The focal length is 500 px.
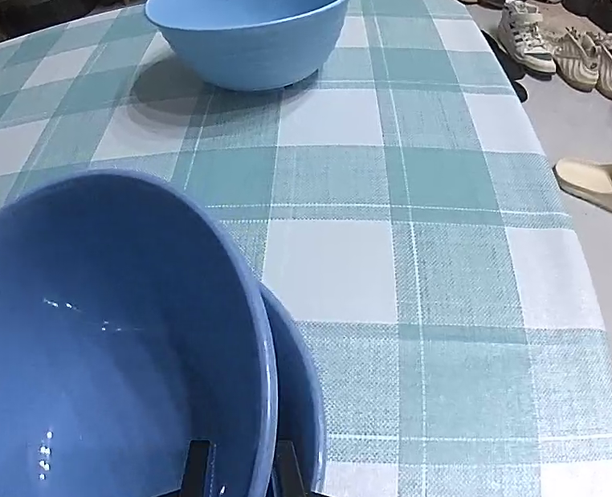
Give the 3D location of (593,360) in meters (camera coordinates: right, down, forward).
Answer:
(0.161, 0.053, 0.235)

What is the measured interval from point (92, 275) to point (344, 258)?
153 millimetres

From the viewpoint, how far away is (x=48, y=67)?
1.614ft

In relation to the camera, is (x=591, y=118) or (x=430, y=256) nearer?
(x=430, y=256)

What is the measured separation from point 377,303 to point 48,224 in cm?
17.2

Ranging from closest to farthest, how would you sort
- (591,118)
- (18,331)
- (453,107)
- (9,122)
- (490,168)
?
(18,331) < (490,168) < (453,107) < (9,122) < (591,118)

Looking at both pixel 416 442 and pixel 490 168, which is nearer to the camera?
pixel 416 442

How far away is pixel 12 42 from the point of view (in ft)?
1.879

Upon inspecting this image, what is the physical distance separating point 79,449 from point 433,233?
22.7 centimetres

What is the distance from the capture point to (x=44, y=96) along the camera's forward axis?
17.63 inches

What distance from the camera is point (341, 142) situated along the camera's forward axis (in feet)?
1.159

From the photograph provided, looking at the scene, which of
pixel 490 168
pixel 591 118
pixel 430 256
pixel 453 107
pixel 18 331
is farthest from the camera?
pixel 591 118

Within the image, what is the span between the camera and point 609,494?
18.9cm

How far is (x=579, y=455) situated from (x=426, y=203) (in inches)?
6.93

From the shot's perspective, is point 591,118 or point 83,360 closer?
point 83,360

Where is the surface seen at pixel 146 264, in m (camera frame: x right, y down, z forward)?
(-0.054, 0.005, 0.164)

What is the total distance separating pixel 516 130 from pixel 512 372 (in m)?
0.203

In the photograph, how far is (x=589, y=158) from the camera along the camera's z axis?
0.970 meters

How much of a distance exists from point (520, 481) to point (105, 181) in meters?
0.219

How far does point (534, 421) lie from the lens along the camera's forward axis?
0.218 meters

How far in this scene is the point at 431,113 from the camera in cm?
36.9

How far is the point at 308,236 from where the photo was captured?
30.0 cm

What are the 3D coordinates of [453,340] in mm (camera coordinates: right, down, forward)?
(79, 46, 250)
